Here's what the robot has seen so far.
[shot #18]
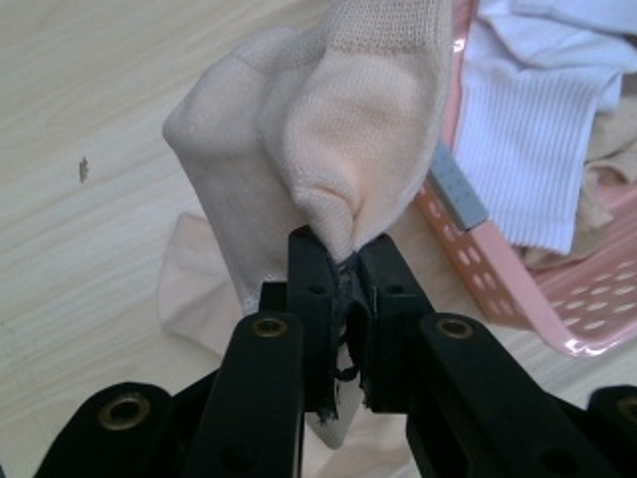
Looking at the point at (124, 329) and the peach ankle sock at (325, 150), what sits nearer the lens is the peach ankle sock at (325, 150).
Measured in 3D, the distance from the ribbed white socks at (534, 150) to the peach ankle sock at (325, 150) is 7.9 in.
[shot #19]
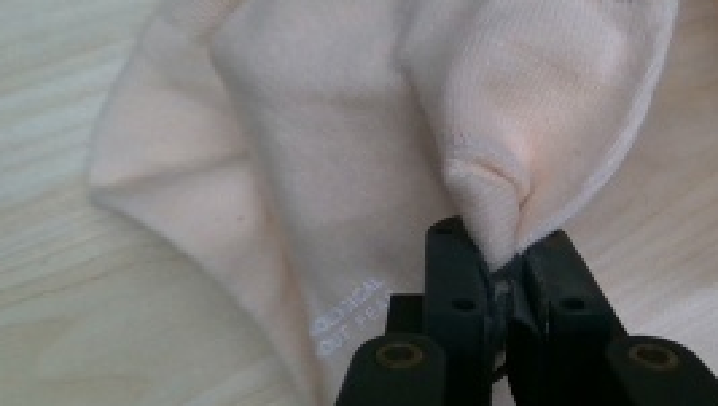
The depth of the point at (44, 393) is 6.0 in.
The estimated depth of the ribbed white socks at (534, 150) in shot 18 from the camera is 9.8 in.
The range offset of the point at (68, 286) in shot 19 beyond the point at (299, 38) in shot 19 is 2.0 in.
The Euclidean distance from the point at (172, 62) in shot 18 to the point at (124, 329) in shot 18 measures 6.7 in.
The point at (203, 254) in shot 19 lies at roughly 5.2 in from the camera.
